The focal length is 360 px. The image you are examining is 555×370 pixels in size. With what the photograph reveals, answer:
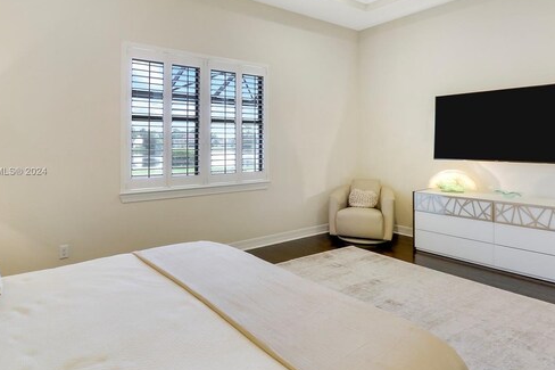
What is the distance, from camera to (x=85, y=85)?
3.20 metres

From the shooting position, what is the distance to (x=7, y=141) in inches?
113

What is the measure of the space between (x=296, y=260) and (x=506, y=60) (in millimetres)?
3234

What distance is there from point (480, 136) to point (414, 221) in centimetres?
123

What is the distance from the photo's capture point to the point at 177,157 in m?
3.84

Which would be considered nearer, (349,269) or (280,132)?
(349,269)

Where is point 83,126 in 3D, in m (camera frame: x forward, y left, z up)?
(3.22, 1.76, 0.53)

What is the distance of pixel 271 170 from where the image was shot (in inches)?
182

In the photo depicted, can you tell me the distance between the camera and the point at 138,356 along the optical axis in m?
1.19

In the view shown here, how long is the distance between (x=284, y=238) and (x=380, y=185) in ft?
5.25

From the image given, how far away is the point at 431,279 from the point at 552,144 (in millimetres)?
1818

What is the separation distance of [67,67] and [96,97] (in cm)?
33

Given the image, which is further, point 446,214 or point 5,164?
point 446,214

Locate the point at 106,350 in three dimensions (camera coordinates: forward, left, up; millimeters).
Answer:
(1228, 578, -555)

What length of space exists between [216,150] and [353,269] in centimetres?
196

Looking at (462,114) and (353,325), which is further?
(462,114)

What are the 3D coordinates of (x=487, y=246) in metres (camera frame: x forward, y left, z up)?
(3.88, -2.17, -0.63)

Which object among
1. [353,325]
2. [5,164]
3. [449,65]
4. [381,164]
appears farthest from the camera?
[381,164]

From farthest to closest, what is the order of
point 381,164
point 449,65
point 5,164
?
point 381,164 → point 449,65 → point 5,164

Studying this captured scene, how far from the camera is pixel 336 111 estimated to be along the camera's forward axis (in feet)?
17.5

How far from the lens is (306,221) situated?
506 centimetres

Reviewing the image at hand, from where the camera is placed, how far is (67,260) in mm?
3224

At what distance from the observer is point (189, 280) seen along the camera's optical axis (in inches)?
71.5
